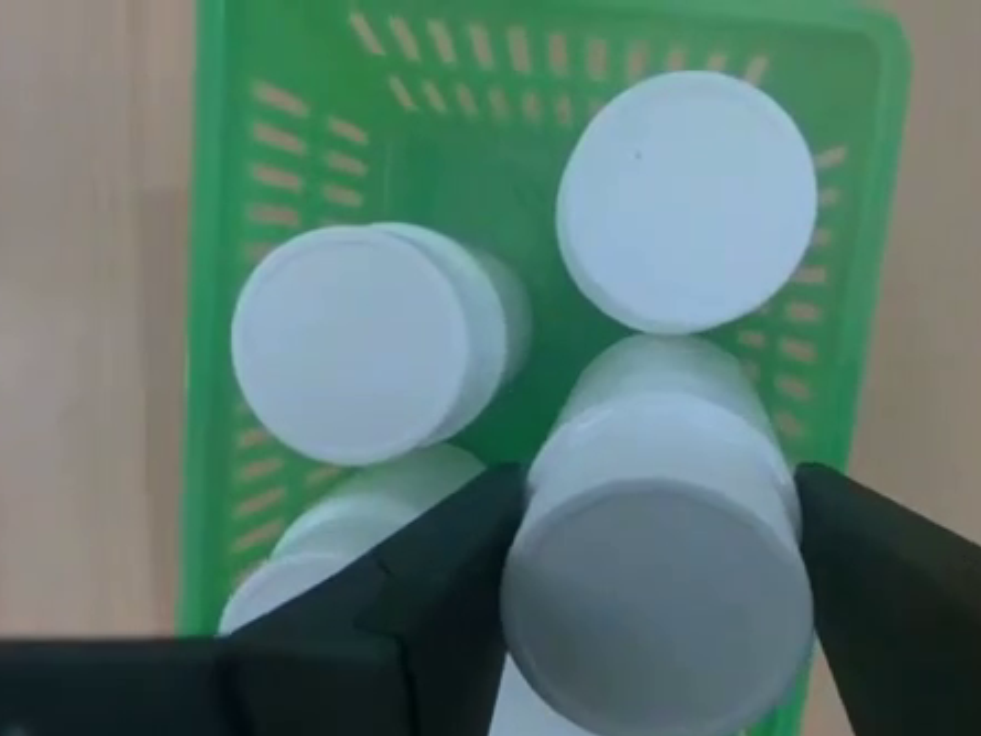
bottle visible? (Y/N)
Y
